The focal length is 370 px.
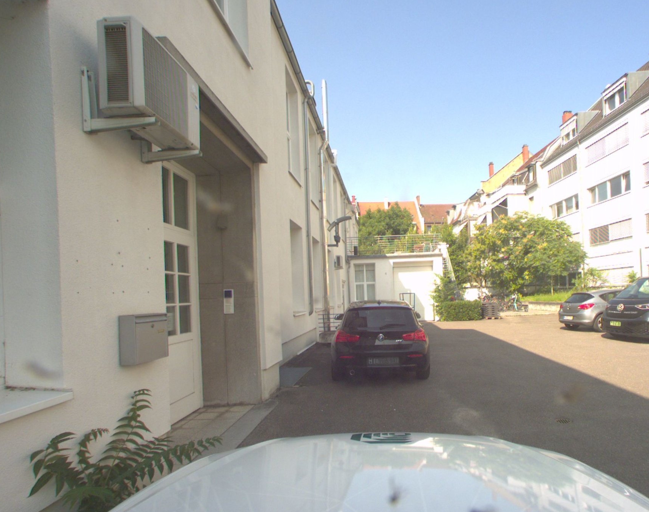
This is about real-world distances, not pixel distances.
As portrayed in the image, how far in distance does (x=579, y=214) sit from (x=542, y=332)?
65.4ft

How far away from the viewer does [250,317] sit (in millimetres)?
5353

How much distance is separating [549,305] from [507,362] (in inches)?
699

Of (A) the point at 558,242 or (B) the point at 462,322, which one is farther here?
(A) the point at 558,242

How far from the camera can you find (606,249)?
23.8m

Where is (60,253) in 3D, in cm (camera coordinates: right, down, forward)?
(-146, 0, 232)

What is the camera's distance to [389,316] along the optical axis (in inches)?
241

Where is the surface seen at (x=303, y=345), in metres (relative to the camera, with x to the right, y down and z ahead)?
(-0.56, 2.48, 10.26)

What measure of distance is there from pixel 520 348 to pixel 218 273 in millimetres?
7715

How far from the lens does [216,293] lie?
543 centimetres

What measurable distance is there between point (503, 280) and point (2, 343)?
2953 centimetres

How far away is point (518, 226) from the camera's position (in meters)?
27.0

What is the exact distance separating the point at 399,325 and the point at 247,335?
8.03 feet

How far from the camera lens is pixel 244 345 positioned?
209 inches

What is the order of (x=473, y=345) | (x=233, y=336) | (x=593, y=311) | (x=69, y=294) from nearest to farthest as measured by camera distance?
(x=69, y=294)
(x=233, y=336)
(x=473, y=345)
(x=593, y=311)

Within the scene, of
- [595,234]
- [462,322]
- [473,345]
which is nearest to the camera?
[473,345]

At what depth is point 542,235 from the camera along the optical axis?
26288mm

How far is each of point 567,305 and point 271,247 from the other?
38.5 feet

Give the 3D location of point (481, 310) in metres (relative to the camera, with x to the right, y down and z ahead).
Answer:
(8.63, 2.94, 19.11)

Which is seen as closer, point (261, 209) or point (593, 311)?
point (261, 209)

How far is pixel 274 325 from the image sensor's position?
5871 mm

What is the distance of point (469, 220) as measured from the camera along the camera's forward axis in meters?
46.5

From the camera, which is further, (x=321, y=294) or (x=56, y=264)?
(x=321, y=294)
